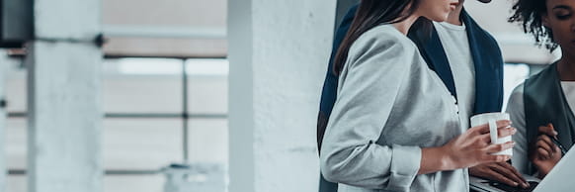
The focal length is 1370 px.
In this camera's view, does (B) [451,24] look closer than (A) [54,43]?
Yes

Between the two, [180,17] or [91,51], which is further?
[180,17]

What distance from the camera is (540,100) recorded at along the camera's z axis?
9.05 ft

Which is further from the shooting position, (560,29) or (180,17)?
(180,17)

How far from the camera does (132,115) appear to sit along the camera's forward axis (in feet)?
54.6

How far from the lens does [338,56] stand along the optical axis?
92.7 inches

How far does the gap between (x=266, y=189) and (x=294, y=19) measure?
480mm

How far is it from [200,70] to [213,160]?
1.10m

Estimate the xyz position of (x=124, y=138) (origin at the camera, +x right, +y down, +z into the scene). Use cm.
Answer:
(-194, 51, 1662)

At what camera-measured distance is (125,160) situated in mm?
16631

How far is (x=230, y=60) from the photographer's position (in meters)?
3.98

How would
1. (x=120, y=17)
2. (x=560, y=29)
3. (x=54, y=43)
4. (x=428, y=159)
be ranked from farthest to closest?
(x=120, y=17), (x=54, y=43), (x=560, y=29), (x=428, y=159)

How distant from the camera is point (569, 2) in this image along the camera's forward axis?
2787 millimetres

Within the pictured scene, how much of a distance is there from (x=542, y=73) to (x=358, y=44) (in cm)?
69

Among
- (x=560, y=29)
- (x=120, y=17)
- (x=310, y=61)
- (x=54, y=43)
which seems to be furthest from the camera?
(x=120, y=17)

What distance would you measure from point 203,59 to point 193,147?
3.52 ft

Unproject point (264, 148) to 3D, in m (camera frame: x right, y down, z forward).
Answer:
(-0.06, 0.15, 3.79)

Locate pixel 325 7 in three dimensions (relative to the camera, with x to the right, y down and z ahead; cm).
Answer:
(11, -25, 387)

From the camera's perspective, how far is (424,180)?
222cm

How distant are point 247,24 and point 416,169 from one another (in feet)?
5.59

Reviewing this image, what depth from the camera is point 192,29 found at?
1420cm

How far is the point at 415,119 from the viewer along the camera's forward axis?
2.26 metres

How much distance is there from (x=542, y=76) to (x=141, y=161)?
14080mm
